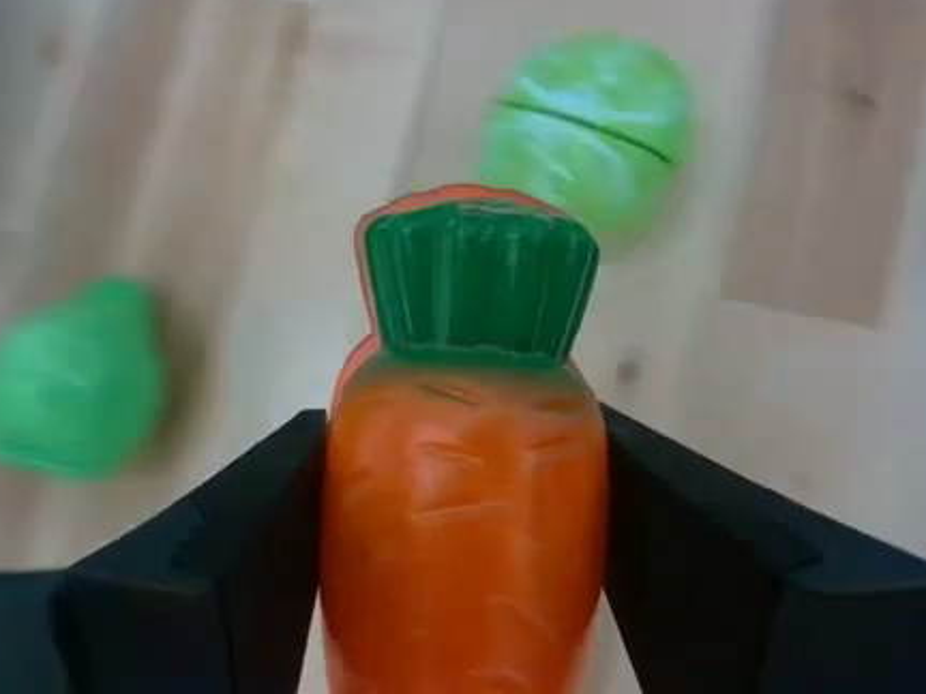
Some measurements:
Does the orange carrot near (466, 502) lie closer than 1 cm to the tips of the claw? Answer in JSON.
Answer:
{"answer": false}
